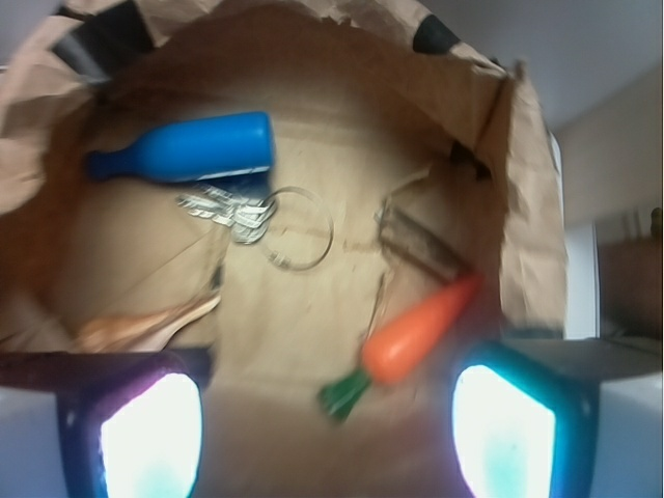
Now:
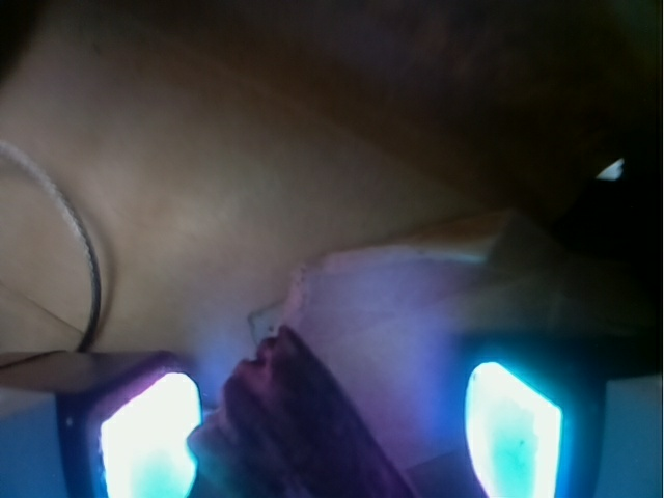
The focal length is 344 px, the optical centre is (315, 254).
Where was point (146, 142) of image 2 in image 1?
[325, 176]
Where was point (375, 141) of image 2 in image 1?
[388, 152]
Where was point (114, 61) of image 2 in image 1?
[305, 155]
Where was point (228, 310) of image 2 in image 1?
[367, 214]
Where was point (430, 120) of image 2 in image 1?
[402, 140]
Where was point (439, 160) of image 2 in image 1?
[409, 150]
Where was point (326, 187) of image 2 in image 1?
[380, 170]
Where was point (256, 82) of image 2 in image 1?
[349, 147]
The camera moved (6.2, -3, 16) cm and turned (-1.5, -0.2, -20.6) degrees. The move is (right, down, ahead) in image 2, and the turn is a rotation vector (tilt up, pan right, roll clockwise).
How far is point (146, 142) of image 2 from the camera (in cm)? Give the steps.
Match in image 1: (325, 176)
Lens distortion: small
Corrected for the turn = (325, 176) rotated by (1.5, 0.2, 20.6) degrees = (355, 175)
Parallax in x = 355 − 146 = 209 px
Pixels from centre = 355 − 315 = 40 px
Depth = (focal length × move right − pixels from centre × move ahead) ÷ parallax = (344 × 6.2 − 40 × 16) ÷ 209 = (2132.8 − 640) ÷ 209 = 1492.8 ÷ 209 = 7.1 cm
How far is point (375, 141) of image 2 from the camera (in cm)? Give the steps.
Match in image 1: (388, 152)
Lens distortion: small
Corrected for the turn = (388, 152) rotated by (1.5, 0.2, 20.6) degrees = (423, 175)
Parallax in x = 423 − 375 = 48 px
Pixels from centre = 423 − 315 = 108 px
Depth = (focal length × move right − pixels from centre × move ahead) ÷ parallax = (344 × 6.2 − 108 × 16) ÷ 48 = (2132.8 − 1728) ÷ 48 = 404.8 ÷ 48 = 8.4 cm
